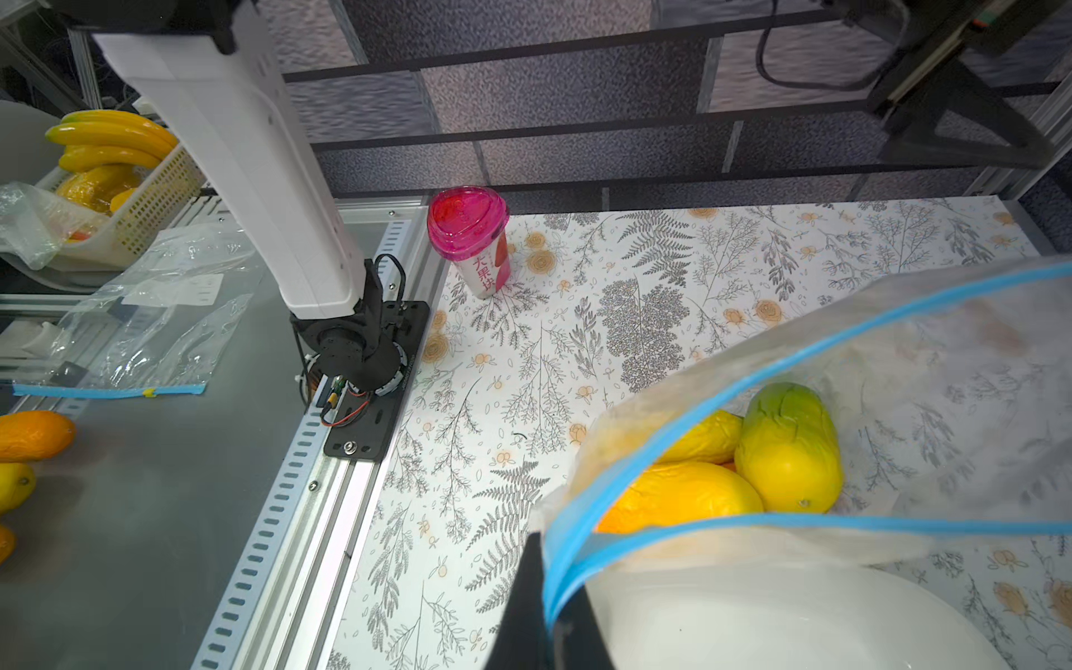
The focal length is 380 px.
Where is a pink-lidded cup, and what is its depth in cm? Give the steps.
Position in the image: (470, 238)
Endpoints: (431, 243), (506, 241)
Span in pixels = sqrt((506 - 431)**2 + (243 - 241)**2) = 75 px
Physical span ~ 8.7 cm
Depth = focal length * physical span / span in pixels = 380 * 8.7 / 75 = 44.1 cm
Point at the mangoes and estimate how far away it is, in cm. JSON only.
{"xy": [791, 448], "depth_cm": 25.8}
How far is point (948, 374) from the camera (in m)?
0.367
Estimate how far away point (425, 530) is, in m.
0.363
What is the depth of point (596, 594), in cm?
31.8
